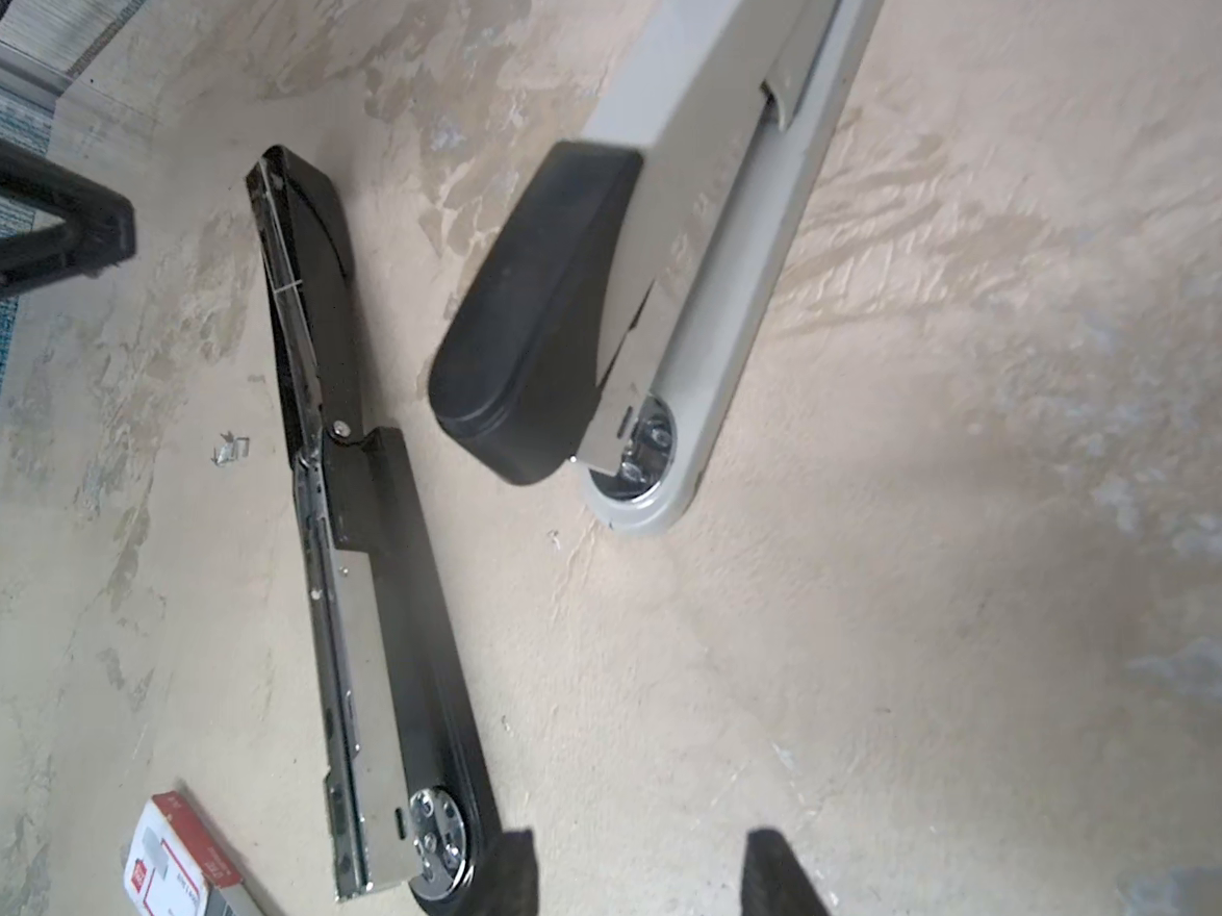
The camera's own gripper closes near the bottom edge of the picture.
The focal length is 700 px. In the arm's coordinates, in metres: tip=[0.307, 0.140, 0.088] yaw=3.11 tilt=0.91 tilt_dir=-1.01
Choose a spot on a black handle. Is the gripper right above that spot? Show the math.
Black handle: at (540, 313)
Going straight down, the gripper lands at: (830, 798)
Offset right in the picture: about -0.026 m
Offset up in the picture: about 0.087 m
Picture right, in the arm's axes = (cos(yaw), sin(yaw)) = (cos(3.11), sin(3.11)) = (-1.000, 0.032)
Picture up, in the arm's axes = (-sin(yaw), cos(yaw)) = (-0.032, -1.000)
Move = offset right * picture right + offset up * picture up = -0.026 * (-1.000, 0.032) + 0.087 * (-0.032, -1.000) = (0.023, -0.088) m
New position = tip + move = (0.307, 0.140) + (0.023, -0.088) = (0.330, 0.052) m
Distance to move = sqrt(0.023^2 + (-0.088)^2) = 0.091 m
Lined up (within 0.02 m)? 0.091 >= 0.02, so no
